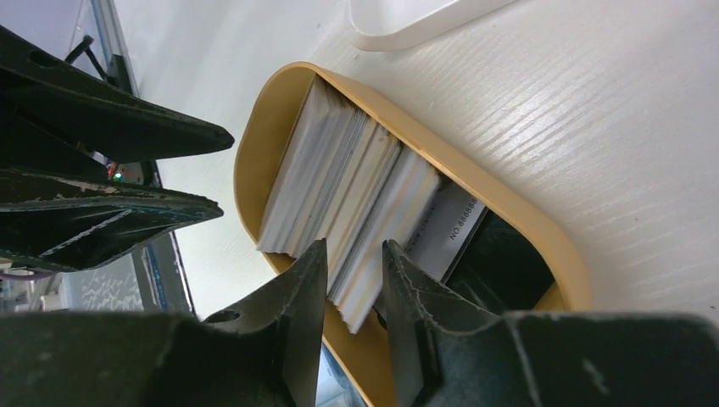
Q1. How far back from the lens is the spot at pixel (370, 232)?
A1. Looks like 0.169 m.

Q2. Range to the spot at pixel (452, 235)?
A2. That's 0.159 m.

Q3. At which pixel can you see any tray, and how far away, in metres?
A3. (248, 170), 0.218 m

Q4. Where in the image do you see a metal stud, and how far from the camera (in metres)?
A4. I'd need a view that shows the metal stud, and this one doesn't.

